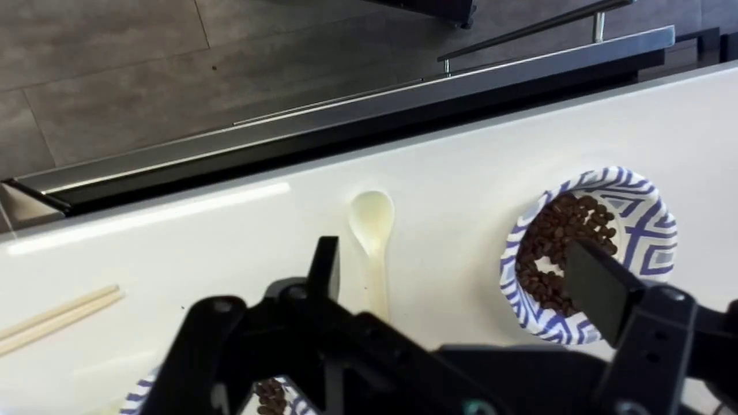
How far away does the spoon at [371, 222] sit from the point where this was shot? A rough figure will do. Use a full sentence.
The camera is separated from the spoon at [371, 222] by 0.34 m.
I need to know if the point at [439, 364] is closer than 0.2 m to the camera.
yes
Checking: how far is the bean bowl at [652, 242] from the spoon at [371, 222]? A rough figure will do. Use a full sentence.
Taking depth into account, the bean bowl at [652, 242] and the spoon at [371, 222] are 0.23 m apart.
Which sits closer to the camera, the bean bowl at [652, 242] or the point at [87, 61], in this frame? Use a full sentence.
In the comparison between the bean bowl at [652, 242] and the point at [87, 61], the closer to the camera is the bean bowl at [652, 242].
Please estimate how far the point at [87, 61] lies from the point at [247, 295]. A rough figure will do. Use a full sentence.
Going straight from the point at [87, 61] to the point at [247, 295] covers 1.05 m.
